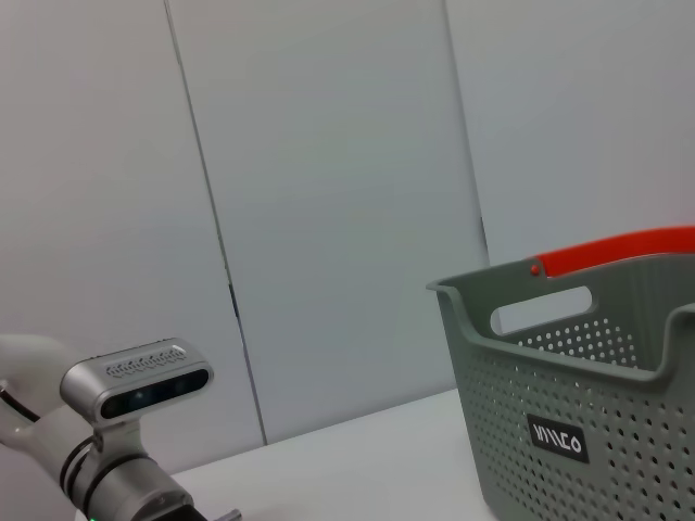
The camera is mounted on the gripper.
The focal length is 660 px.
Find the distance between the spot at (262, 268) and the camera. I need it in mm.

~875 millimeters.

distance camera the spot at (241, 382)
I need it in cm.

~86.7 centimeters.

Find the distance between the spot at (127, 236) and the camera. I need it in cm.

~83.0 centimeters.

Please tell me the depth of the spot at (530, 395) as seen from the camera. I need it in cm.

~43.1 centimeters.

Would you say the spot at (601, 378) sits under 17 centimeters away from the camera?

No.

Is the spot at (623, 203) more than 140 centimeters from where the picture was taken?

No.

